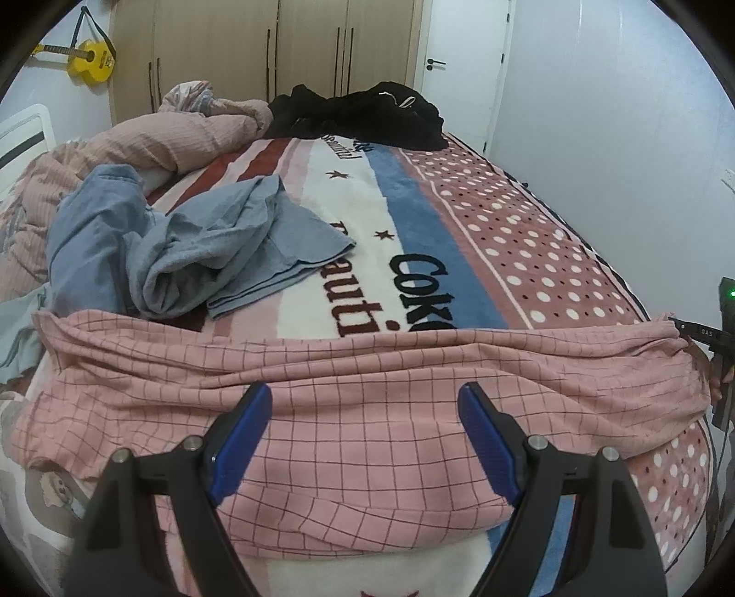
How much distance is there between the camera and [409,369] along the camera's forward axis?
19.4 cm

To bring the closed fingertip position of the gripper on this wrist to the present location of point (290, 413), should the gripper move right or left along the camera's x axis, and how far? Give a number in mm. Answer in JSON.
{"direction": "left", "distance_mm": 50}

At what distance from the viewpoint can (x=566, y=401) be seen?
0.543ft

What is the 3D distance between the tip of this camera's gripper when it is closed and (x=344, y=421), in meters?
0.058

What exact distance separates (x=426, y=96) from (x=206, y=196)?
7.969ft

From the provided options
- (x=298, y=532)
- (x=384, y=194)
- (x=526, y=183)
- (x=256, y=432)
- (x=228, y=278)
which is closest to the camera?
(x=256, y=432)

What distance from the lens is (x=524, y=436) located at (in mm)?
72

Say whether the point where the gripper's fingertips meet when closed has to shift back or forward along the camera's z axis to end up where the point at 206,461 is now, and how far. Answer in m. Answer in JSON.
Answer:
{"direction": "back", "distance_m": 0.069}

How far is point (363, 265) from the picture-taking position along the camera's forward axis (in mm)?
318

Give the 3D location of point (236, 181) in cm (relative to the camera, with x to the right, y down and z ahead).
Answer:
(-26.7, -26.6, 49.6)

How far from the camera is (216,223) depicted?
0.296 m

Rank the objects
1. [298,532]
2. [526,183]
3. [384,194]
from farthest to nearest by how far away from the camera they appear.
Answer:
1. [526,183]
2. [384,194]
3. [298,532]

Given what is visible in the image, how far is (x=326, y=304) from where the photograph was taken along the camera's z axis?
0.890 feet

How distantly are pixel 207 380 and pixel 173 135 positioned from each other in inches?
25.65

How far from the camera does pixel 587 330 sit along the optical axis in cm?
23.5

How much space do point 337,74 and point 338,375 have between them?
1.879 m

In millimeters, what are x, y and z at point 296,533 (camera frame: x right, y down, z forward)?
(-41, 134, 125)

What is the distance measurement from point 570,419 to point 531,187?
236.6cm

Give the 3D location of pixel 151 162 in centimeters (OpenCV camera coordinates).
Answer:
(-50.2, -34.5, 44.8)

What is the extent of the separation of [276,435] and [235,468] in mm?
100

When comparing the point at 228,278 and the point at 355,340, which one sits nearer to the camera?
the point at 355,340

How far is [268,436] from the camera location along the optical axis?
161 mm

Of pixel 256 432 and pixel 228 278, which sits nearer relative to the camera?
pixel 256 432

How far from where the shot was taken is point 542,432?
0.501ft

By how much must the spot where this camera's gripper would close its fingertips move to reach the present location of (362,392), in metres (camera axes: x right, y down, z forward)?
(-0.002, 0.022, 0.054)

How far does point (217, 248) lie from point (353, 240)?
0.542 ft
